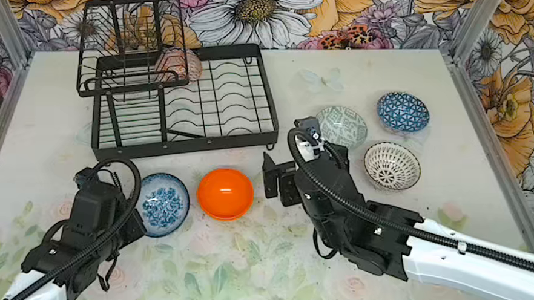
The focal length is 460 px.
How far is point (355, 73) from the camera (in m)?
1.22
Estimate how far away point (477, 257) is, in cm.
49.6
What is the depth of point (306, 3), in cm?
115.7
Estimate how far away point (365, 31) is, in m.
1.23
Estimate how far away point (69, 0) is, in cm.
114.5
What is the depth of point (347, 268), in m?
0.88
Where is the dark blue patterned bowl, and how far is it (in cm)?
(403, 112), 109.0 cm
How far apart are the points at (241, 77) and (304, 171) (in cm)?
65.6
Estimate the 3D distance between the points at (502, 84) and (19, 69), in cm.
123.7
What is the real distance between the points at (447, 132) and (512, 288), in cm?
65.8
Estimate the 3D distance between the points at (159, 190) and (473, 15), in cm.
89.7
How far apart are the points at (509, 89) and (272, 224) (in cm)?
65.6
